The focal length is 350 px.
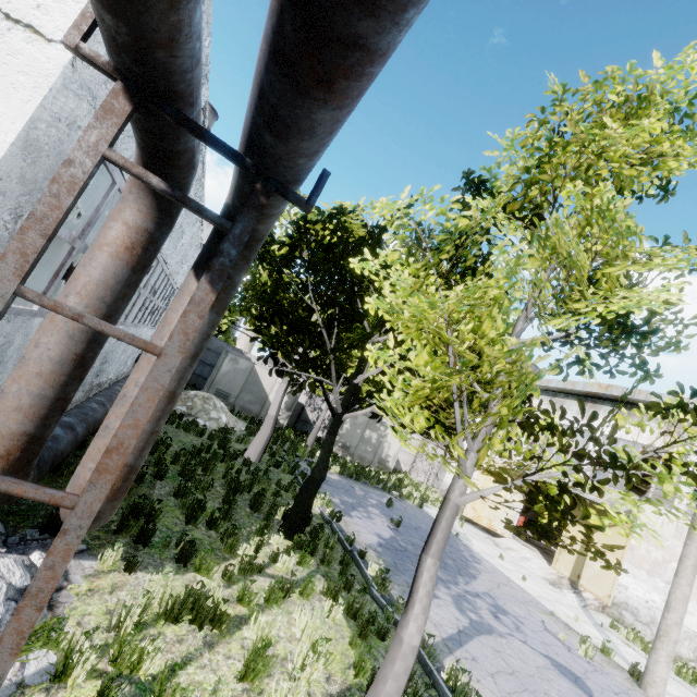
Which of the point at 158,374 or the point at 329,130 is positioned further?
the point at 158,374

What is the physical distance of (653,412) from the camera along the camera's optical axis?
13.9 ft

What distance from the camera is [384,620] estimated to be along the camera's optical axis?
6840 millimetres

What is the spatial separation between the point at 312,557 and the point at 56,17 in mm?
8749

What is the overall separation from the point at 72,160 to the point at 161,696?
4814 millimetres

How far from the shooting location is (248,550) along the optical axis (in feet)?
22.3

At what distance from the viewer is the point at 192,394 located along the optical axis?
16516 mm

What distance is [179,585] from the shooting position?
5.25 meters

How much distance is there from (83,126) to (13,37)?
87 cm

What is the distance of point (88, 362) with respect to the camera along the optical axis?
3.77 meters

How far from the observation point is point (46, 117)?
3.22m

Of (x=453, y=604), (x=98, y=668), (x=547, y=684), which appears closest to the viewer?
(x=98, y=668)

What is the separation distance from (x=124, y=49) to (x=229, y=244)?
1.19m

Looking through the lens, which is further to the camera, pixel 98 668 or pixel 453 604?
pixel 453 604

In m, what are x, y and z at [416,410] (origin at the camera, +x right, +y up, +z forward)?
(0.84, -0.76, 4.30)

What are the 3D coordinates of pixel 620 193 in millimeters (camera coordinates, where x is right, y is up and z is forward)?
(4553, 2601, 5840)

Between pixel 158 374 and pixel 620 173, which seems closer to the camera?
pixel 158 374

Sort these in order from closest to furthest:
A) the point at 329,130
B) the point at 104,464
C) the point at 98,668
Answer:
the point at 329,130 → the point at 104,464 → the point at 98,668

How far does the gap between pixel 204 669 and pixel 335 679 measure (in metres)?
1.92

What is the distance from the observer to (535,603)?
489 inches

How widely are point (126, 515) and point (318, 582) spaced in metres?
3.92

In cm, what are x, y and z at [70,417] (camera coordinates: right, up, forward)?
(-476, -118, 596)

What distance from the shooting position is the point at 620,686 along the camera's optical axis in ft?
29.5
